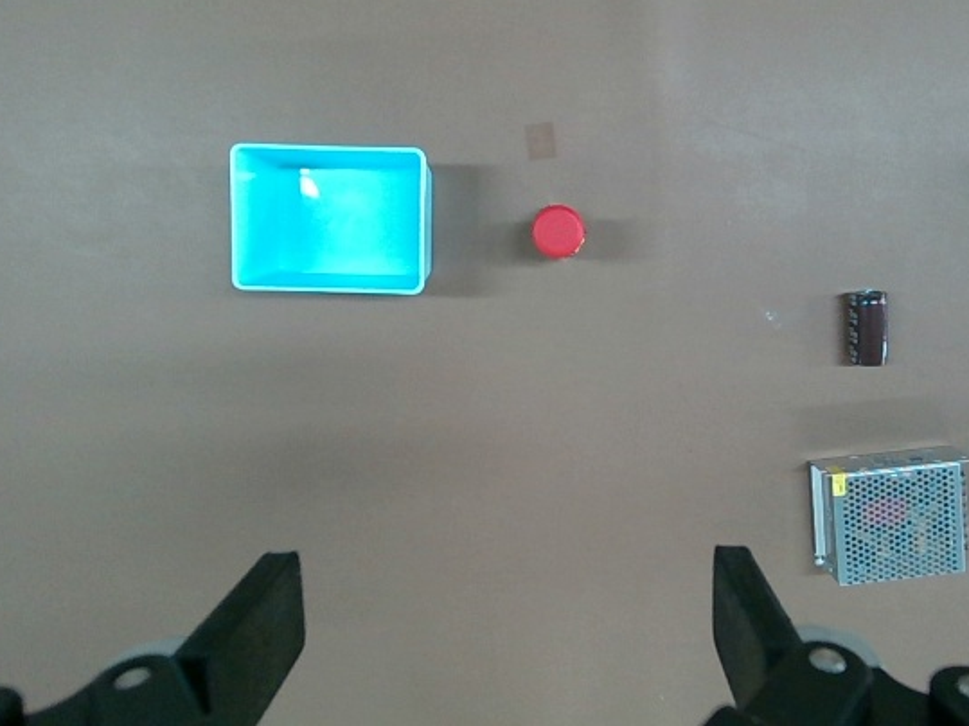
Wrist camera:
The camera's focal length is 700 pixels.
| L/R offset from the gripper to the red button at (560, 232) (inches; positive means right) | 0.5 |
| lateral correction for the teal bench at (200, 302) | Not in view. |
| side offset from the fingertips to the cyan box at (425, 221) (inches; count right as positive) | -3.5 |
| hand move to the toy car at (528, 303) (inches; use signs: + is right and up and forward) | Can't see any toy car. |
